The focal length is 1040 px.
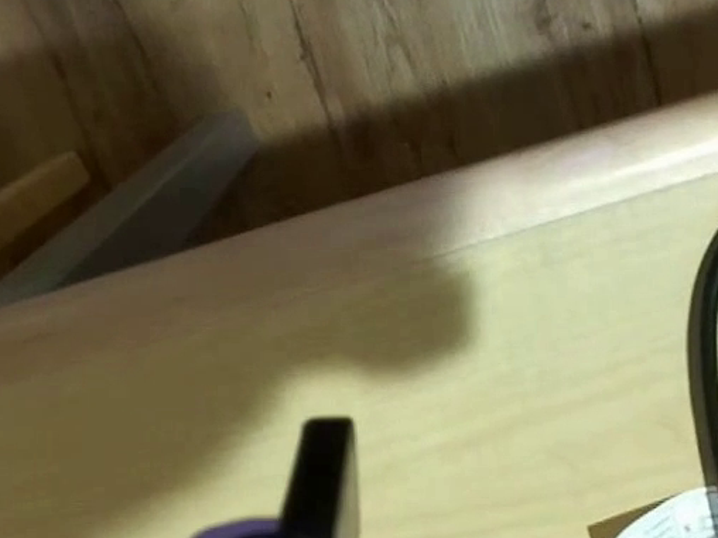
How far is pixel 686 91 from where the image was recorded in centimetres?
112.1

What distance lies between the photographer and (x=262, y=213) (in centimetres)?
123.7

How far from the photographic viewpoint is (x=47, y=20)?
1.210 m

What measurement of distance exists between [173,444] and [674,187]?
9.03 inches

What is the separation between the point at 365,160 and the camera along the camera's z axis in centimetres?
120.2

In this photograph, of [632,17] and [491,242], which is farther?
[632,17]

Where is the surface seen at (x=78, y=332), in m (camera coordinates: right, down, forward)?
(-0.113, 0.027, 0.431)

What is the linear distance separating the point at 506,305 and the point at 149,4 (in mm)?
883

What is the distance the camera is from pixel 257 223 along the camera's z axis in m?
1.241

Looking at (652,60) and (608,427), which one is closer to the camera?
(608,427)

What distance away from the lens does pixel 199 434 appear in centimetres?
43.6

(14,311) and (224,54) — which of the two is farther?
(224,54)

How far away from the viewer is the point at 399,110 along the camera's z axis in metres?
1.178

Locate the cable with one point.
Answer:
(711, 394)

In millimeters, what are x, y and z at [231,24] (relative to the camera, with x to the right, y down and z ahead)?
(-138, -267, 1184)

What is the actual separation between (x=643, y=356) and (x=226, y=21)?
2.845 feet

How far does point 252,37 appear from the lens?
1185 mm

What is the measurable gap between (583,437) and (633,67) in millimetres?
781
